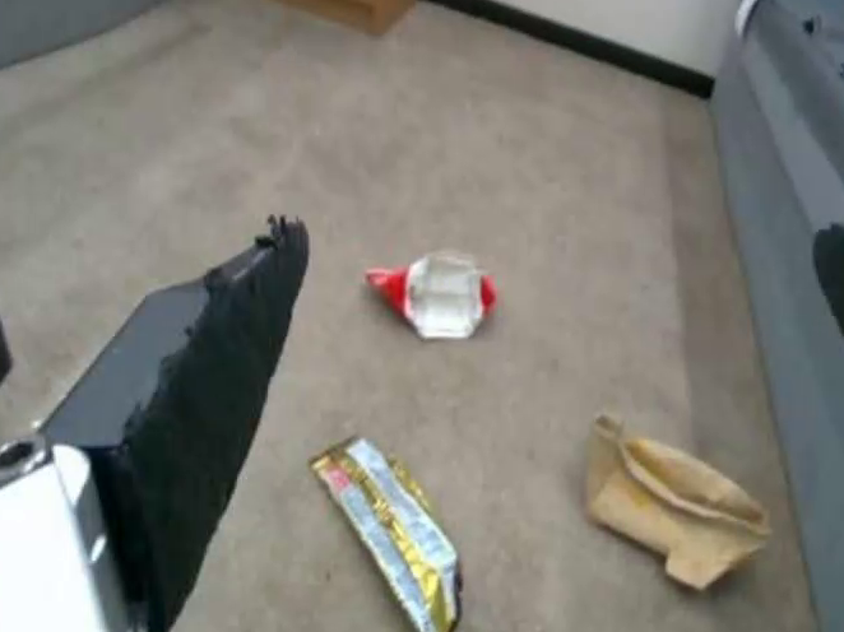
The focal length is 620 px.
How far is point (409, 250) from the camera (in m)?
0.88
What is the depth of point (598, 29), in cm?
165.5
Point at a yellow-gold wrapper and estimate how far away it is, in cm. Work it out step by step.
Position in the image: (393, 530)
Endpoints: (342, 442), (457, 622)
Apparent span = sqrt((457 - 342)^2 + (622 - 442)^2) = 214 px
Real span ≈ 18.1 cm
Distance from the camera = focal length * real span / apparent span = 620 * 18.1 / 214 = 52.4 cm
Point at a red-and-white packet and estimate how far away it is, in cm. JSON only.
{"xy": [435, 293], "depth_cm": 76.0}
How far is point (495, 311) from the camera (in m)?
0.83
